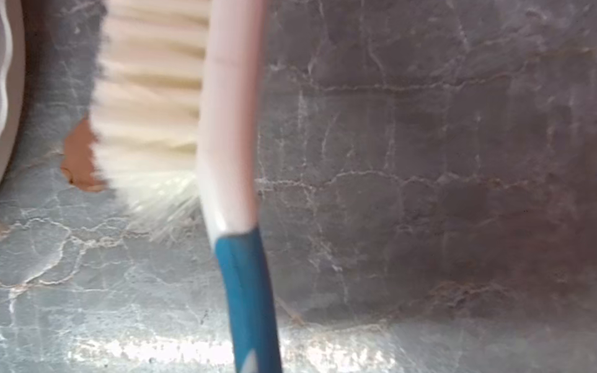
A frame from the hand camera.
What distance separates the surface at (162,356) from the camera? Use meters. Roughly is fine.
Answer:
0.17
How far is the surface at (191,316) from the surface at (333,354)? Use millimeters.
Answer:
60
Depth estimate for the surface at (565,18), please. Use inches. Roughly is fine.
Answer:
6
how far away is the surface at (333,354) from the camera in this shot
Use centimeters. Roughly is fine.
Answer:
16
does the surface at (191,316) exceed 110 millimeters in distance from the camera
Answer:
Yes
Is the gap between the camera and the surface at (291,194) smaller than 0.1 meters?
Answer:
No
